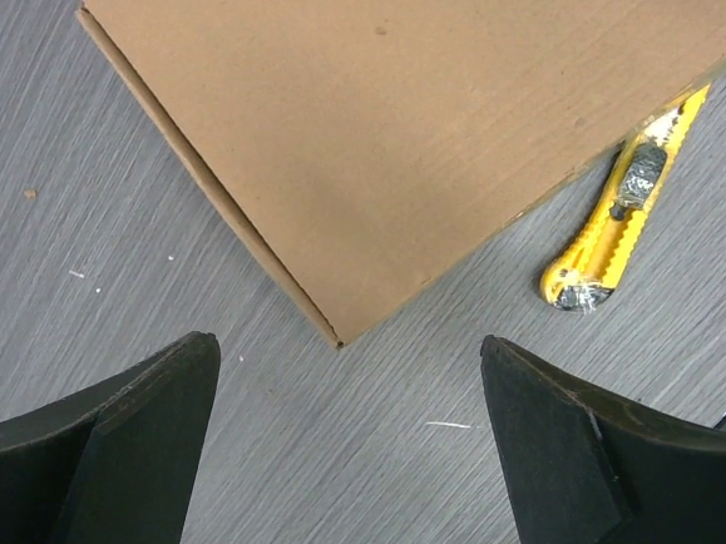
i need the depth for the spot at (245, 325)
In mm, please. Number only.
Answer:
286
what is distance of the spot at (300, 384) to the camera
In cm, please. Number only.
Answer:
28.4
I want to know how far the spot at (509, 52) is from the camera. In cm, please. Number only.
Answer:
18.5
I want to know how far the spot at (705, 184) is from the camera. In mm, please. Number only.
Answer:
233
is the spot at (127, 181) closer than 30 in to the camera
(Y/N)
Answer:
Y
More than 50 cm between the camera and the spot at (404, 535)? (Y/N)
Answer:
N
